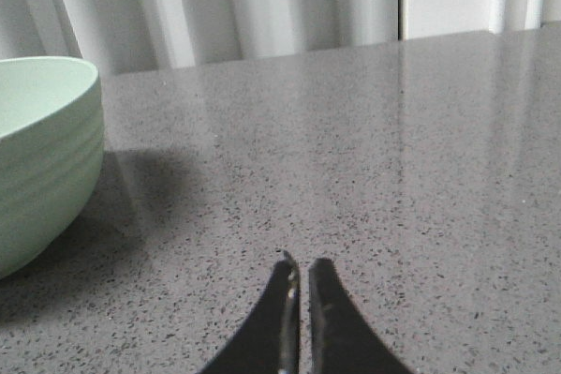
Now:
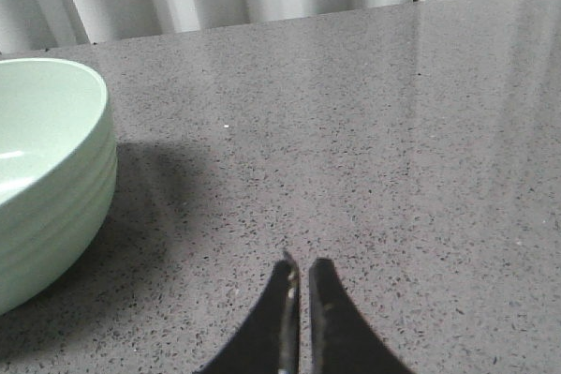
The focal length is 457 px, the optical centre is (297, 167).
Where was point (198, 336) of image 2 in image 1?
[175, 304]
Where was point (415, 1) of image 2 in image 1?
[399, 40]
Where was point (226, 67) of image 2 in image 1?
[218, 92]
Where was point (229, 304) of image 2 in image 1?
[209, 276]
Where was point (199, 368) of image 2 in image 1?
[174, 332]
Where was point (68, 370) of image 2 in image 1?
[40, 338]
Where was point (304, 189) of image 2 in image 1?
[289, 182]
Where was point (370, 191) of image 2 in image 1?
[353, 182]
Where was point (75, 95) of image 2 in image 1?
[68, 88]
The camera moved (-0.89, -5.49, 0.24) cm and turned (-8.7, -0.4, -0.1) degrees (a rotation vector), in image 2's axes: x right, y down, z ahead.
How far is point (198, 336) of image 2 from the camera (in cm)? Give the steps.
In image 1: (175, 304)
Lens distortion: small
Corrected for the turn = (175, 304) rotated by (8.7, 0.4, 0.1) degrees = (182, 231)
Disparity in y = 231 - 336 = -105 px
Pixels from centre = 231 - 167 = 64 px
Depth = (focal length * move down - pixels from centre * move ahead) / disparity = (457 * (-5.49) - 64 * 0.24) / (-105) = (-2508.93 - 15.36) / (-105) = -2524.29 / (-105) = 24.0 cm
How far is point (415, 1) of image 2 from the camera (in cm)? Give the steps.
In image 1: (399, 40)
Lens distortion: small
Corrected for the turn = (399, 40) rotated by (8.7, 0.4, 0.1) degrees = (409, -39)
Disparity in y = -39 - 1 = -40 px
Pixels from centre = -39 - 167 = -206 px
Depth = (focal length * move down - pixels from centre * move ahead) / disparity = (457 * (-5.49) - (-206) * 0.24) / (-40) = (-2508.93 - (-49.44)) / (-40) = -2459.49 / (-40) = 61.5 cm
